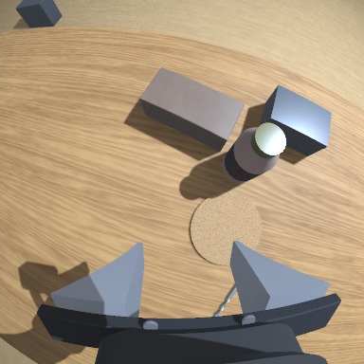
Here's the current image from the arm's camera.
Projected onto the approach axis, the distance from the fingertips to the bottle comes to 8.3 cm.
The block at column 191, row 108 lies to the gripper's right.
To reach the drill bit, the hand has to go right.
The forward distance from the fingertips along the approach axis to the drill bit is 9.0 cm.
Lining up the fingers on the bottle means moving them 6.6 cm right and 4.5 cm up.
Lining my fingers up with the coaster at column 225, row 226 takes a sideways move of 5.8 cm right.
